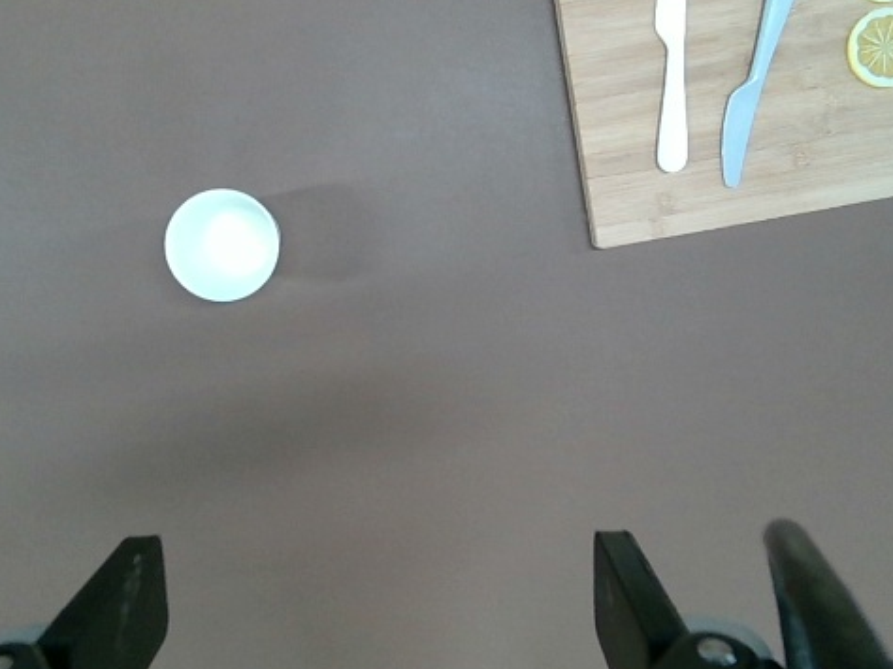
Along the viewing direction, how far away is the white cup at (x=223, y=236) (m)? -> It's 0.515 m away.
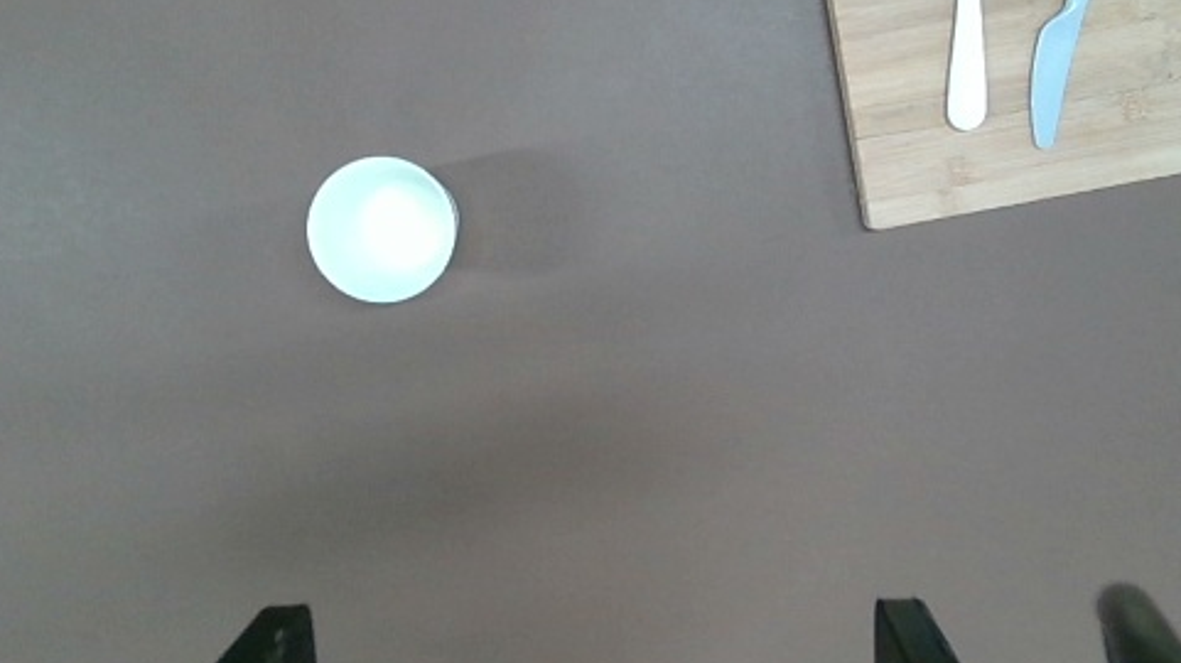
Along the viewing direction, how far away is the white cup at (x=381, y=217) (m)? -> It's 0.520 m away.
